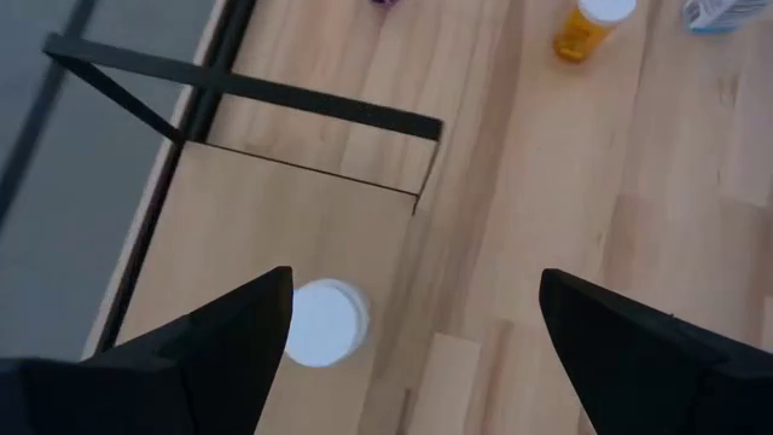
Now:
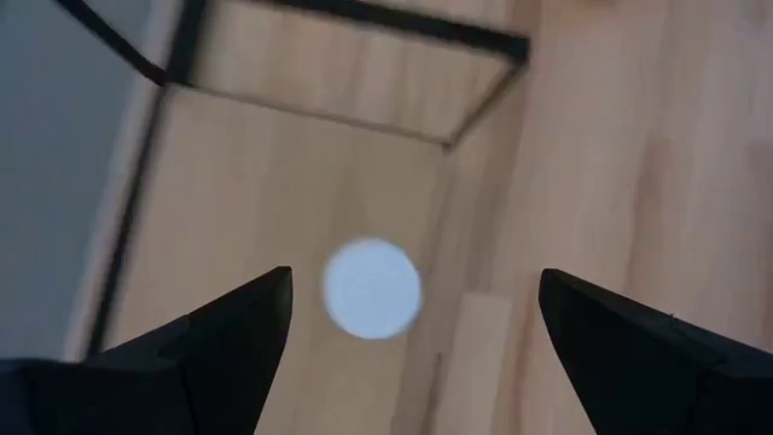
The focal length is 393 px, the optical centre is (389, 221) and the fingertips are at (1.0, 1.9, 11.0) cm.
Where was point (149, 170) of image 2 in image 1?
[166, 199]
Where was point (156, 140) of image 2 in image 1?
[173, 180]
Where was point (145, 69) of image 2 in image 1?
[166, 132]
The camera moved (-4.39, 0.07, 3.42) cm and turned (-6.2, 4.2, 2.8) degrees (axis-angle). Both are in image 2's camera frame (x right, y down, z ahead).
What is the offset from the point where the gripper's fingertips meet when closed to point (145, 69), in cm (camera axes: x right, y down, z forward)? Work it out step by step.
Same point in image 1: (166, 132)
Lens distortion: small
Without the rotation = (166, 132) rotated by (6.2, -4.2, -2.8) degrees = (113, 93)
Parallax in x = 113 - 145 = -32 px
Pixels from centre = 113 - 389 = -276 px
Depth = (focal length * move right - pixels from centre * move ahead) / parallax = (393 * (-4.39) - (-276) * 3.42) / (-32) = (-1725.27 - (-943.92)) / (-32) = -781.35 / (-32) = 24.4 cm
Right of the camera: about -15.4 cm
Down from the camera: about -9.5 cm
From the fingertips = (right, down, depth) - fingertips = (-15.4, -9.5, 24.4) - (1.0, 1.9, 11.0) = (-16.4, -11.4, 13.4) cm
Would the fingertips close on that exact spot? no
